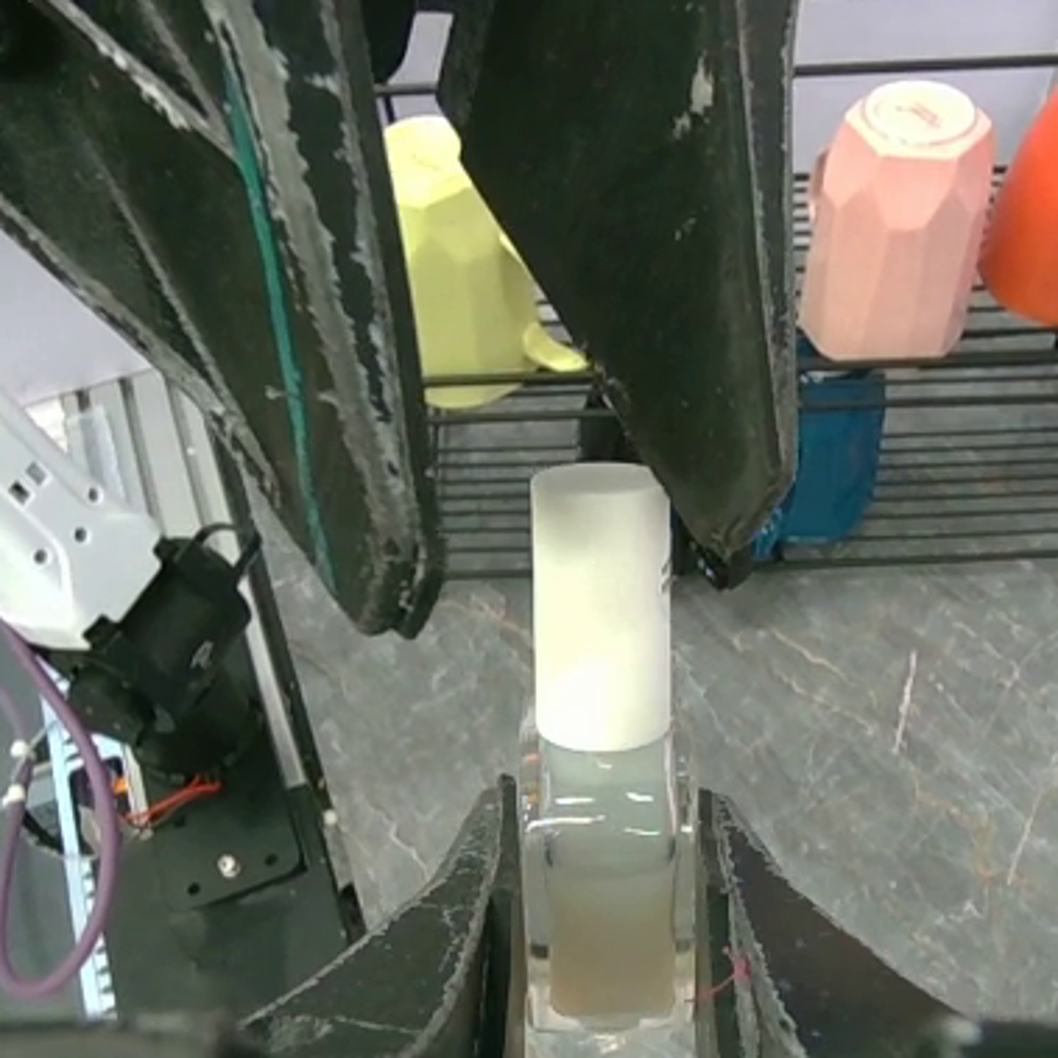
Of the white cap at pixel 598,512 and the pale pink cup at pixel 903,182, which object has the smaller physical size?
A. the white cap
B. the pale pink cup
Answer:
A
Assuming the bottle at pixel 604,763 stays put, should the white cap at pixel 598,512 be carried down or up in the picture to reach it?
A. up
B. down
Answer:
B
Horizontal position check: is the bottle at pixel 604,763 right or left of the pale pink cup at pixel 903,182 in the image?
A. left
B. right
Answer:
A
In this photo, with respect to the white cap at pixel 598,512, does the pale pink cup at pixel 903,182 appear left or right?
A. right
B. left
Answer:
A
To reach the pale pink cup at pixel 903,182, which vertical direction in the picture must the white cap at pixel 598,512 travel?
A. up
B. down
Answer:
A
